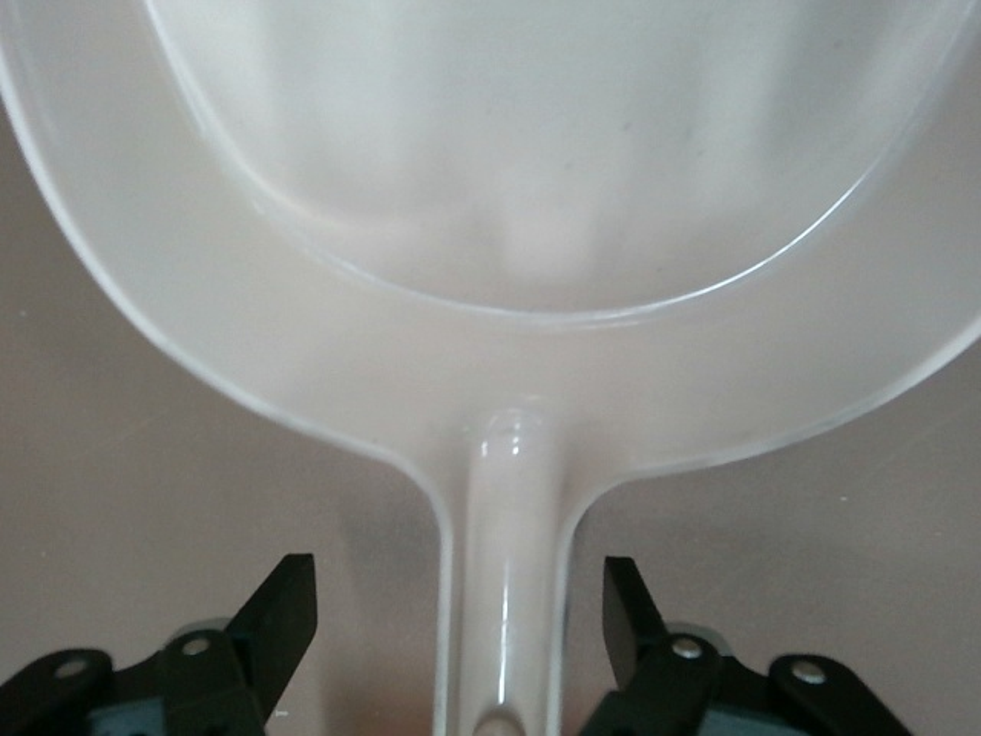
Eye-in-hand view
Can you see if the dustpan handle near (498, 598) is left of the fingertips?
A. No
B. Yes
A
